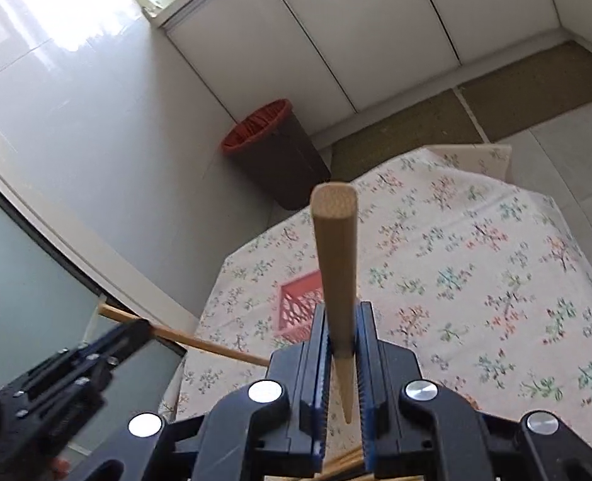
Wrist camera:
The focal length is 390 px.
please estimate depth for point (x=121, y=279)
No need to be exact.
approx. 25 inches

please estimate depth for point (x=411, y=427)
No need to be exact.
approx. 3 inches

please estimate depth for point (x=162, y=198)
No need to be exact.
approx. 37 inches

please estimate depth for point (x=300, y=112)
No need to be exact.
approx. 52 inches

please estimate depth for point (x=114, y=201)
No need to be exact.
approx. 31 inches

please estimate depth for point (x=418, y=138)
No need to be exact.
approx. 45 inches

